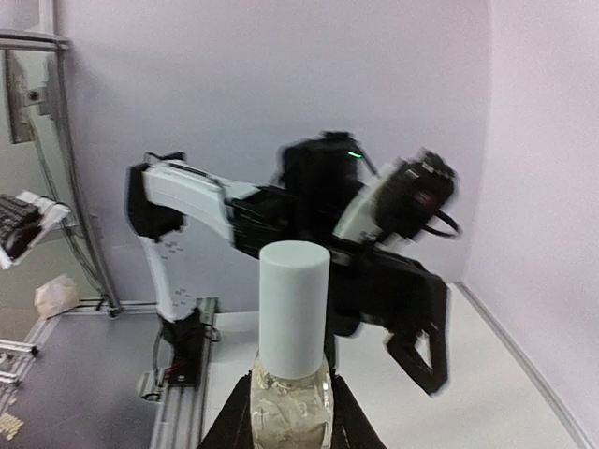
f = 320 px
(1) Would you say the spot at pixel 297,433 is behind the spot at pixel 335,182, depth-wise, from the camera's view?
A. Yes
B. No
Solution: B.
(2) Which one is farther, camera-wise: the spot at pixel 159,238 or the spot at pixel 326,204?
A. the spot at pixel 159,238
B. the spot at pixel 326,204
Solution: A.
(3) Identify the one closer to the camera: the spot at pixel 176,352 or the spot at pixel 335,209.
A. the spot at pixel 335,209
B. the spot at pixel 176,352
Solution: A.
